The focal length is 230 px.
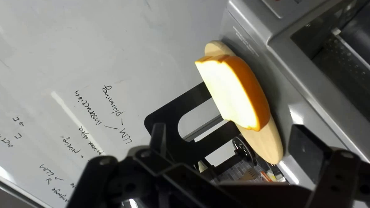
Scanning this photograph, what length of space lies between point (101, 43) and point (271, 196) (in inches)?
34.76

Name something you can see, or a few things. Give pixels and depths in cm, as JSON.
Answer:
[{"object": "bread", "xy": [233, 92], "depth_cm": 27.8}]

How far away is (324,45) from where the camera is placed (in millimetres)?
360

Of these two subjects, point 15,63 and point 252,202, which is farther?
point 15,63

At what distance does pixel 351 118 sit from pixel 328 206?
7.03 inches

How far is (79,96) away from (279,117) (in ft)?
2.752

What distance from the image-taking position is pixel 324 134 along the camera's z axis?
234 mm

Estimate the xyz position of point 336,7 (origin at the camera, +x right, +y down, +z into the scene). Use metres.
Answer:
(0.163, -0.104, 0.246)

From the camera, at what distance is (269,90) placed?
11.09 inches

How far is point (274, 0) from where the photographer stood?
0.803ft

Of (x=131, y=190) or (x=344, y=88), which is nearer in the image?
(x=131, y=190)

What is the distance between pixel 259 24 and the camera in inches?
9.69

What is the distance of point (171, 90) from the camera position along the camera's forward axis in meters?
1.114

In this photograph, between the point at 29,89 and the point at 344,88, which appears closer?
the point at 344,88

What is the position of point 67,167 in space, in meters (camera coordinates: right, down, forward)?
(-0.559, 0.303, 1.088)

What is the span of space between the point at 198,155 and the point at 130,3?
65.6 cm

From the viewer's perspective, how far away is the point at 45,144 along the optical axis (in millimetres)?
974

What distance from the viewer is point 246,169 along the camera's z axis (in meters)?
1.069
